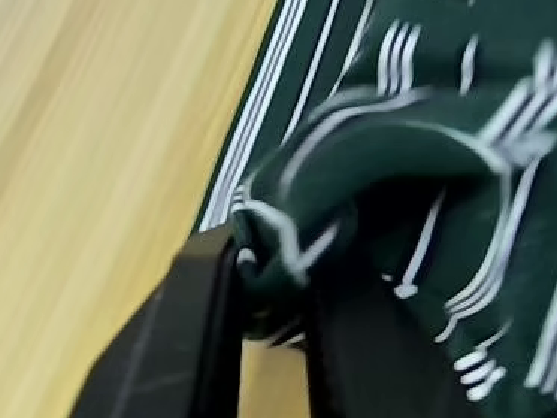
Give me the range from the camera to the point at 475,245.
~11.6 cm
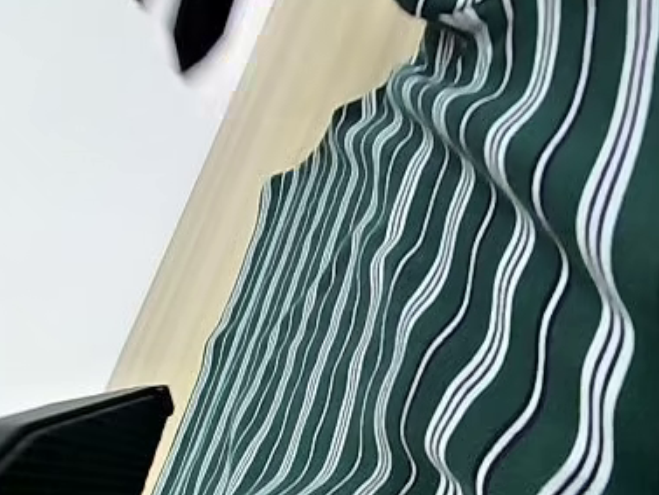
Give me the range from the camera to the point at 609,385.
~10.4 cm
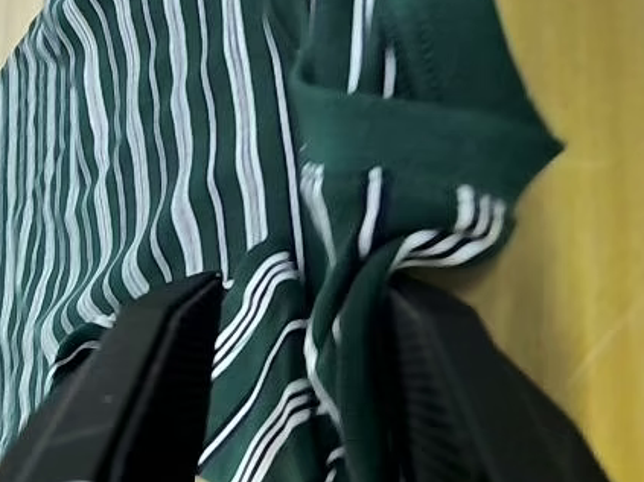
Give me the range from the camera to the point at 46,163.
~26.7 cm
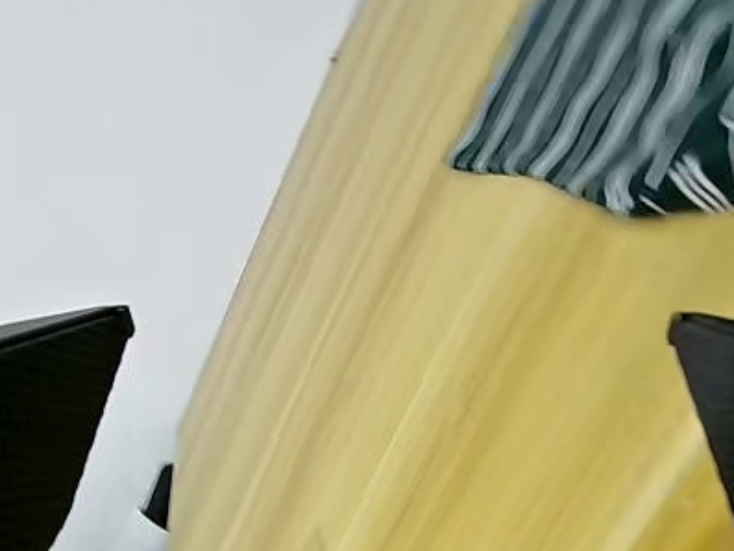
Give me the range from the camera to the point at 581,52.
~29.3 cm
